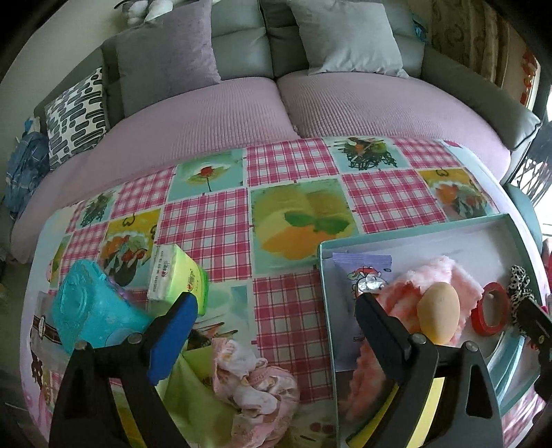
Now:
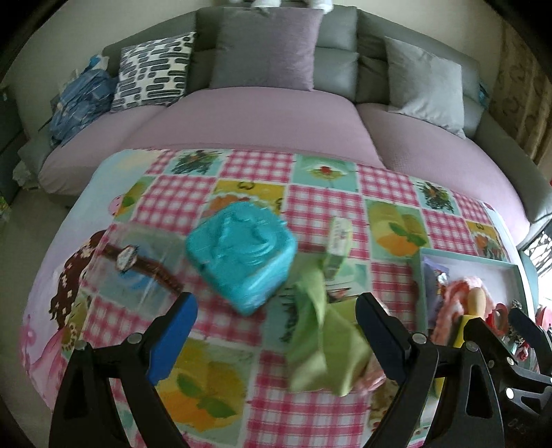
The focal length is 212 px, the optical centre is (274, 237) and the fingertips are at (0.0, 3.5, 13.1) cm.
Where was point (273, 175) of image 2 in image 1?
[152, 200]
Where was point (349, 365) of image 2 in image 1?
[203, 428]
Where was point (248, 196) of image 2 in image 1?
[129, 233]
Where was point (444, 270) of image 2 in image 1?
[378, 264]
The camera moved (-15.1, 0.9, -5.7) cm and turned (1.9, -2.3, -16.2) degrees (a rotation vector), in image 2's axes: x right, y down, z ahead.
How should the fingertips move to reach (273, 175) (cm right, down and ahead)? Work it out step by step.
In image 1: (152, 200)
Lens distortion: too large to triangulate
Depth by eye ≈ 34.7 cm
Right of the camera ≈ -0.3 cm
Down from the camera ≈ -10.4 cm
From the fingertips = (right, down, depth) − fingertips = (-0.3, -10.4, 34.7) − (0.0, 3.5, 13.1) = (-0.3, -13.9, 21.6) cm
Is that point where the fingertips would close? no
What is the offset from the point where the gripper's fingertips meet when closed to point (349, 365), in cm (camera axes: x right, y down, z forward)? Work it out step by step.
In image 1: (203, 428)
Lens distortion: too large to triangulate
Depth by eye ≈ 15.6 cm
Right of the camera ≈ 6.7 cm
Down from the camera ≈ 11.4 cm
From the fingertips = (right, down, depth) − fingertips = (6.7, 11.4, 15.6) − (0.0, 3.5, 13.1) = (6.7, 7.9, 2.5) cm
Is that point where the fingertips would close? no
